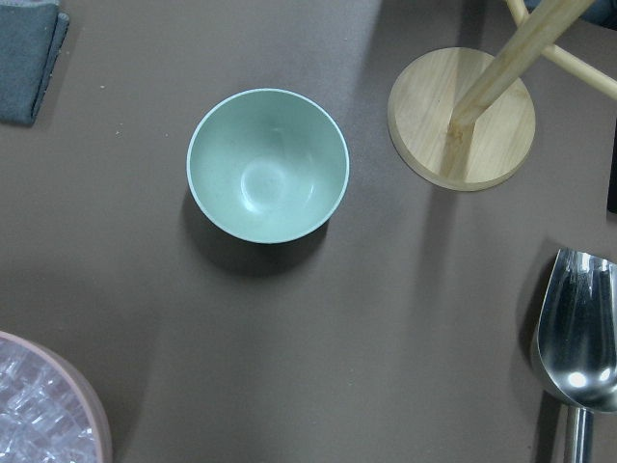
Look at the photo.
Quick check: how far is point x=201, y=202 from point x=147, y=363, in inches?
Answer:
about 5.8 in
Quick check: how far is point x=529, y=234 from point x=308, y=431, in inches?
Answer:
about 10.9 in
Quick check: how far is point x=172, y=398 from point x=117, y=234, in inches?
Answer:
about 6.0 in
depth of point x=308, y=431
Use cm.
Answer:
about 38.1 cm
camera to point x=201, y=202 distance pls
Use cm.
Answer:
about 36.1 cm
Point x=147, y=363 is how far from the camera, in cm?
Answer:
about 38.3 cm
